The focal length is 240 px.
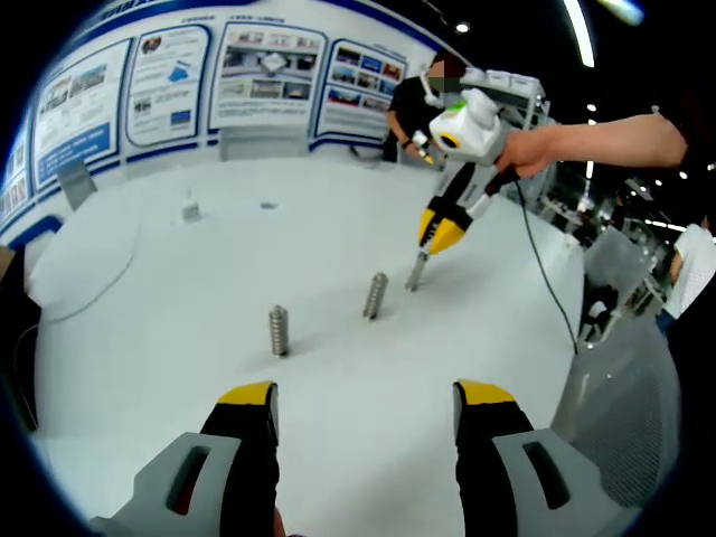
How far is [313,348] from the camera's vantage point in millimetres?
217

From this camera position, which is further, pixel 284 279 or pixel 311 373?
pixel 284 279

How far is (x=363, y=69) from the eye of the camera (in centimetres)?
172.3

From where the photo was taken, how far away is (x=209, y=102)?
1.22 metres

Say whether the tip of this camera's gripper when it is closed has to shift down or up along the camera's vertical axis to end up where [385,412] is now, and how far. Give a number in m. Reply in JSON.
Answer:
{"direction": "down", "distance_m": 0.059}

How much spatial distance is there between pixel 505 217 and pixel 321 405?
1002 millimetres

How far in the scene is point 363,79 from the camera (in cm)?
180.6

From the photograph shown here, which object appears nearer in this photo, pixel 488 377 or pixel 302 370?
pixel 302 370

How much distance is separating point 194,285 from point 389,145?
1473 millimetres

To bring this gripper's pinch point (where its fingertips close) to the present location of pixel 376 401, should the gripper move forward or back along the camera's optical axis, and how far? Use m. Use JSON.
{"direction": "forward", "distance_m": 0.068}

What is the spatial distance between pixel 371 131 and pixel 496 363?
262.7 centimetres

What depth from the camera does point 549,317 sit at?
13.12 inches

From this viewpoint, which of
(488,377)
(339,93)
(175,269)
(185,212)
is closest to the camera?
(488,377)

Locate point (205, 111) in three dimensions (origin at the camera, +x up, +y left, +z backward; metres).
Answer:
(1.294, 1.248, -1.246)

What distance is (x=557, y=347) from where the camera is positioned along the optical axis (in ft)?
0.89

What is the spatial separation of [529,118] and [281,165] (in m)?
2.08

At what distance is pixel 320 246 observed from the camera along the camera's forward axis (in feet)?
1.21

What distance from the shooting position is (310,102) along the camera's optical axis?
172.3cm

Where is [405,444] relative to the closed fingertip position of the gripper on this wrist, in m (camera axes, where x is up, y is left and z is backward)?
(-0.079, -0.031, -0.037)

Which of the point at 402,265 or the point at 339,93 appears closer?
the point at 402,265

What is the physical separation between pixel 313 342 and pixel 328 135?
7.669ft

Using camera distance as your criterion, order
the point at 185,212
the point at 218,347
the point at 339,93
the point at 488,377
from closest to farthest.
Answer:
the point at 218,347, the point at 488,377, the point at 185,212, the point at 339,93

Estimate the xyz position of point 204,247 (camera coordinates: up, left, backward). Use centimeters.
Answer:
(4.0, 24.3, -30.6)

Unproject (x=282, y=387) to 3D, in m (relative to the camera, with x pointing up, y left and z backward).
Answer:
(-0.096, 0.067, -0.177)

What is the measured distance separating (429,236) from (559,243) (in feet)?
3.38

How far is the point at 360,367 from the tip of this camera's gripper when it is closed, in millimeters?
100

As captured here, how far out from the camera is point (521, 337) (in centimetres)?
27.9
